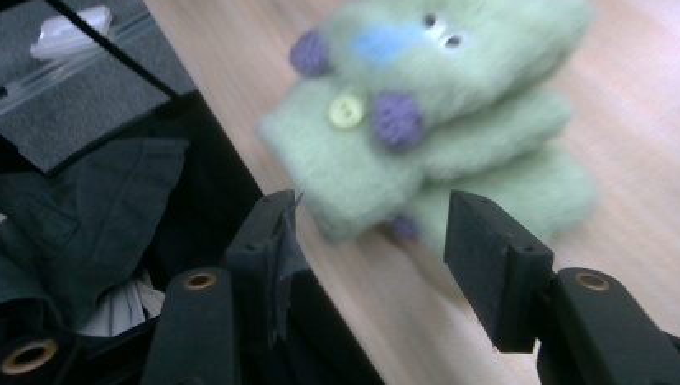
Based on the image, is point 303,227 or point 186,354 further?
point 303,227

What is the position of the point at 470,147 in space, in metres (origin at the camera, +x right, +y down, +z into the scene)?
(0.041, -0.014, 0.114)

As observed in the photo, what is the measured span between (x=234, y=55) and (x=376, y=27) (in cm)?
9.7

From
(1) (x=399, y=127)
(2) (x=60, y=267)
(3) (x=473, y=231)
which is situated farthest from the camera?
(2) (x=60, y=267)

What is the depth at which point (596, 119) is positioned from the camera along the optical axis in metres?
0.147

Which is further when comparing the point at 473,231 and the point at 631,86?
the point at 631,86

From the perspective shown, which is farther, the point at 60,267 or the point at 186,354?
the point at 60,267

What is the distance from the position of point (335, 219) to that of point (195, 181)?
168mm

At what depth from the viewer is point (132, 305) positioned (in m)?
0.220

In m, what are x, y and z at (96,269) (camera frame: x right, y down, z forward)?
(-0.149, 0.047, 0.217)

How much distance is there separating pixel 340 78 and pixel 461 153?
0.154ft

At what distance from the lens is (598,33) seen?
6.45 inches

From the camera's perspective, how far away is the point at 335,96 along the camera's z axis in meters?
0.121

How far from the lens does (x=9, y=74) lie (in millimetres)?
1109

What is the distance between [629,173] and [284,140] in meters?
0.132

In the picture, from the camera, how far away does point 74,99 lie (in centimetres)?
103.3

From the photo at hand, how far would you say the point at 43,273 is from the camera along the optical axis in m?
0.214

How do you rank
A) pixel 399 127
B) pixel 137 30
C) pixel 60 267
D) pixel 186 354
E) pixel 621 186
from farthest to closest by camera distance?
1. pixel 137 30
2. pixel 60 267
3. pixel 621 186
4. pixel 399 127
5. pixel 186 354

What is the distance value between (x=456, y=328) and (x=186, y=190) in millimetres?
197

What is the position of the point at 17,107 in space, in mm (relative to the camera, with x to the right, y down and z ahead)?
(-956, -252, 1049)

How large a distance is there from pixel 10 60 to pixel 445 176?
1546mm

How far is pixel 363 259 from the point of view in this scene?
0.443ft

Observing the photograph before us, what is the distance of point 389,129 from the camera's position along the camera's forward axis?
0.108m
